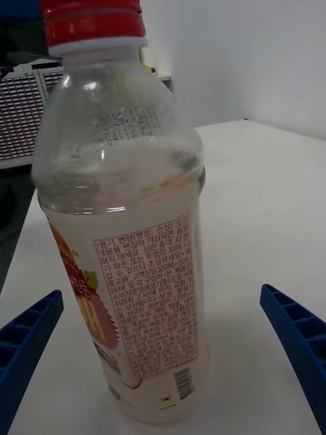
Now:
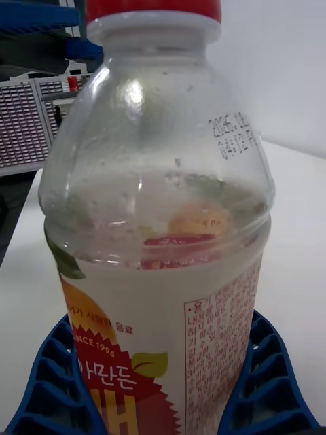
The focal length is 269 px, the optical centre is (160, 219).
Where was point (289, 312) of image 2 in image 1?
[278, 269]
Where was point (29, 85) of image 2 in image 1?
[33, 76]
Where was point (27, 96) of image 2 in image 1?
[31, 87]
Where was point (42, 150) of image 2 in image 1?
hidden
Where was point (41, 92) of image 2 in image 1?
[45, 82]
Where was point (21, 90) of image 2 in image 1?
[25, 81]
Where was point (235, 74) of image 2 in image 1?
[237, 58]
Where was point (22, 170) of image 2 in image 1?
[29, 162]
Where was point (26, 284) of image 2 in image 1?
[43, 252]
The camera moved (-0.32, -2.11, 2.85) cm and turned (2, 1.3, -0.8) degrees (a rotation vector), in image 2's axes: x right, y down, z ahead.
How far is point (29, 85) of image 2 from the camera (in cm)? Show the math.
Same point in image 1: (33, 76)
Lens distortion: small
With the camera's turn undone = (33, 76) rotated by (-2, -1.3, 0.8) degrees = (30, 85)
Shift in x = 30 − 29 = 1 px, too small to triangulate
Depth ≈ 280.0 cm
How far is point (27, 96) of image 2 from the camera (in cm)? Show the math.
Same point in image 1: (31, 87)
Lens distortion: small
With the camera's turn undone = (31, 87) rotated by (-2, -1.3, 0.8) degrees = (27, 95)
Shift in y = 95 − 96 = -1 px, too small to triangulate
Depth ≈ 277.8 cm
